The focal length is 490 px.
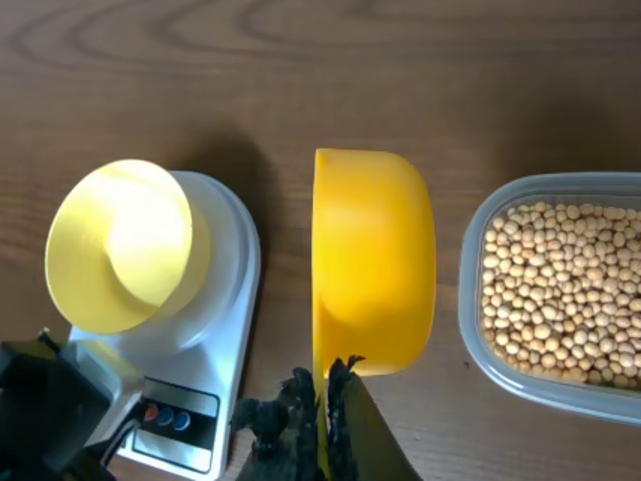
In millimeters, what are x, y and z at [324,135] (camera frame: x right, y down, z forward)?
(3, -83, 386)

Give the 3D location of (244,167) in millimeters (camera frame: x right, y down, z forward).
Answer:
(-63, -61, 401)

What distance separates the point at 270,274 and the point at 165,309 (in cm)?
9.3

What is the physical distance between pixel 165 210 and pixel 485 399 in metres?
0.254

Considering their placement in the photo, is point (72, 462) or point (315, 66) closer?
point (72, 462)

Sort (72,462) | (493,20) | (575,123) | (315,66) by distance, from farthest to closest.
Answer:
(315,66)
(493,20)
(575,123)
(72,462)

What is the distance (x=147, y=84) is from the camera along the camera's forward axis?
1.489 feet

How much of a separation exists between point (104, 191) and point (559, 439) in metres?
0.342

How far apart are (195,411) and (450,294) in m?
0.196

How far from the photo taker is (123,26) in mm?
482

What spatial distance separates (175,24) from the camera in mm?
462

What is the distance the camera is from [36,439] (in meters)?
0.236

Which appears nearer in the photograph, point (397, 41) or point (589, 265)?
point (589, 265)

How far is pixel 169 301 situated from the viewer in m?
0.301

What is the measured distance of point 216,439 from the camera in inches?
13.21

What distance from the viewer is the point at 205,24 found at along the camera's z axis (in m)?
0.450

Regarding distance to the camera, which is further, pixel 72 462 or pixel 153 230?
pixel 153 230

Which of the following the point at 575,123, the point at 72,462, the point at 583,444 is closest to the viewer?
the point at 72,462

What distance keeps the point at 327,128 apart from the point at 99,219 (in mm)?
188

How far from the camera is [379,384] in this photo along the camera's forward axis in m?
0.330

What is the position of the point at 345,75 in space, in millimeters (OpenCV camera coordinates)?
(20, -133, 393)

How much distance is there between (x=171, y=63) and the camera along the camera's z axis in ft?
1.480

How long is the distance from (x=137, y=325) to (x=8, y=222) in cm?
26.6
